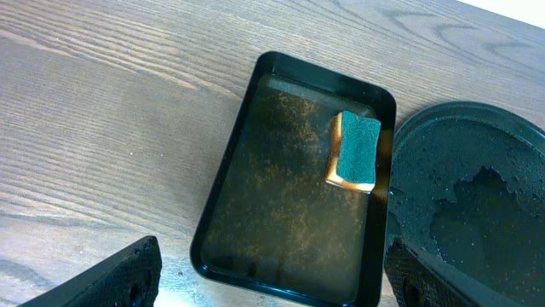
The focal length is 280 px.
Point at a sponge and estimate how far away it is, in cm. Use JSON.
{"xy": [356, 130], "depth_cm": 33.8}
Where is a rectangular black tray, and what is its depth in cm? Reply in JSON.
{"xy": [288, 240], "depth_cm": 30.0}
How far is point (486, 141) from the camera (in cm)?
40.6
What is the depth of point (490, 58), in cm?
48.0
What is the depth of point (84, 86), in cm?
32.4
